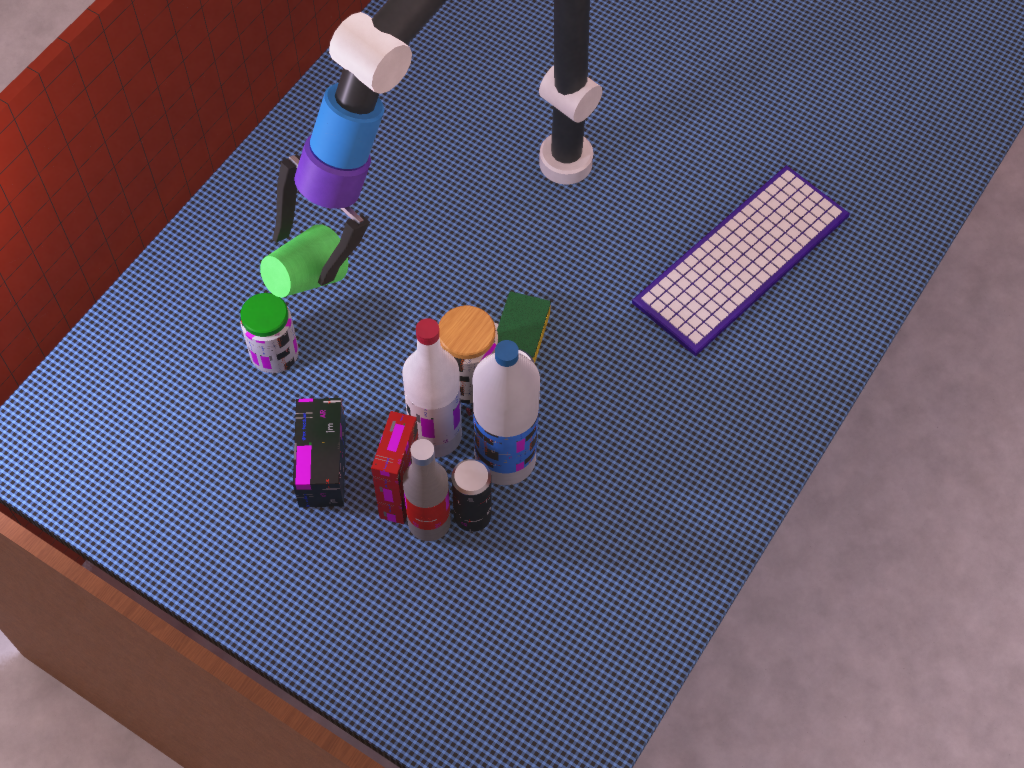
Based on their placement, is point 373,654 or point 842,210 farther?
point 842,210

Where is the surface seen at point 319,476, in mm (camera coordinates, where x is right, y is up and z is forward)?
(-263, -126, 2081)

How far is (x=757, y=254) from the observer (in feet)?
7.649

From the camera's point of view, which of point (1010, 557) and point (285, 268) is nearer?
point (285, 268)

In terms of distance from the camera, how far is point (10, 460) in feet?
7.132

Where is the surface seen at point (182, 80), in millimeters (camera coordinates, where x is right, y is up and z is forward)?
(-492, 453, 2273)

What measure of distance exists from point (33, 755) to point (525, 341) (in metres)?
1.167

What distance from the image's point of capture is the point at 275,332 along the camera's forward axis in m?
2.149

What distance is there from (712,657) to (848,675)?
242 millimetres

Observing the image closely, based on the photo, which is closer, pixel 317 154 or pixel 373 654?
pixel 317 154

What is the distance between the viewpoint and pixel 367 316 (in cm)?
229.2

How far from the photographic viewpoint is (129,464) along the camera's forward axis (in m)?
2.173

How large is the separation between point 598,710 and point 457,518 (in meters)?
0.324

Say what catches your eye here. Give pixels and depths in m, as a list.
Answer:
- bottle [426, 493]: 1.990 m
- box [393, 465]: 1.991 m

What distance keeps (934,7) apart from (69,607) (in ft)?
5.625

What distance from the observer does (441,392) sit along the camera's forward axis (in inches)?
79.43

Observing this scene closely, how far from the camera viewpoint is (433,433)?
2.114m

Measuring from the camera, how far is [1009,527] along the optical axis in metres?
2.844
